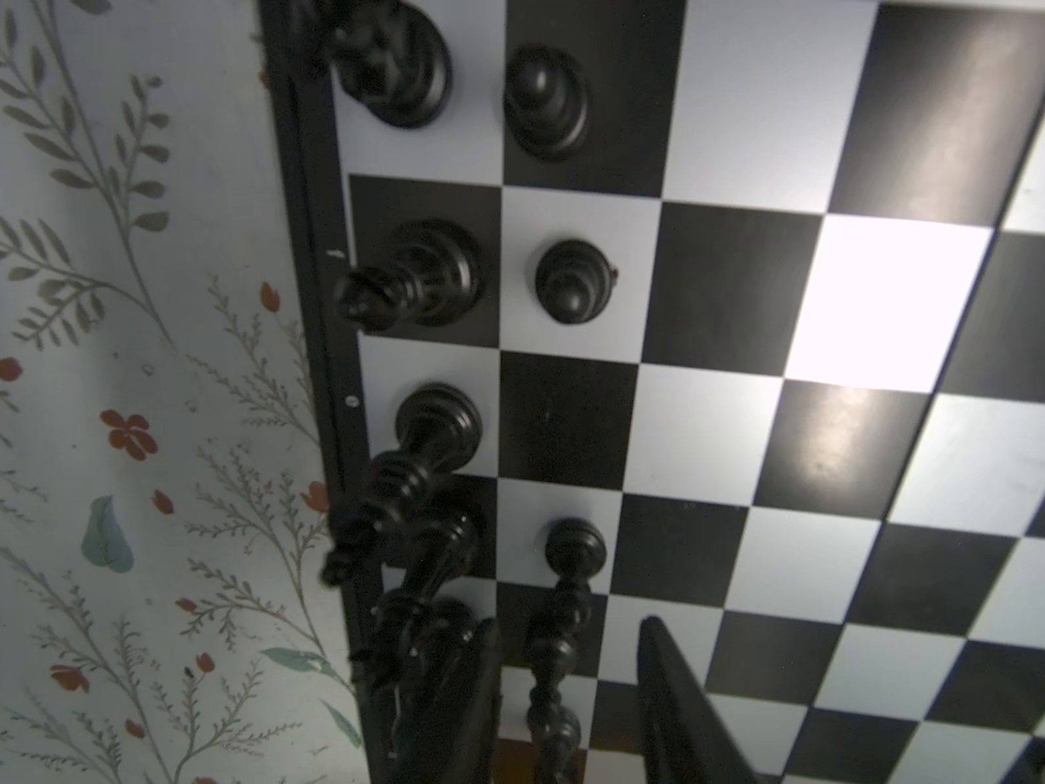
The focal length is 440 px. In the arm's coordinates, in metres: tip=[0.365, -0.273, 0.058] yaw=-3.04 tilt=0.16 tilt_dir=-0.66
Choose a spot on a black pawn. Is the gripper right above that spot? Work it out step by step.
Black pawn: at (558, 665)
Where the gripper would land: (572, 575)
Offset right in the image ≈ -0.004 m
Offset up in the image ≈ -0.029 m
Image right, in the arm's axes = (cos(yaw), sin(yaw)) = (cos(-3.04), sin(-3.04)) = (-0.995, -0.101)
Image up, in the arm's axes = (-sin(yaw), cos(yaw)) = (0.101, -0.995)
Move = offset right × image right + offset up × image up = -0.004 × (-0.995, -0.101) + (-0.029) × (0.101, -0.995) = (0.001, 0.029) m
Goal = tip + move = (0.365, -0.273) + (0.001, 0.029) = (0.366, -0.244) m
Distance to move = √(0.001² + 0.029²) = 0.029 m
Lined up (within 0.02 m)? 0.029 ≥ 0.02, so no
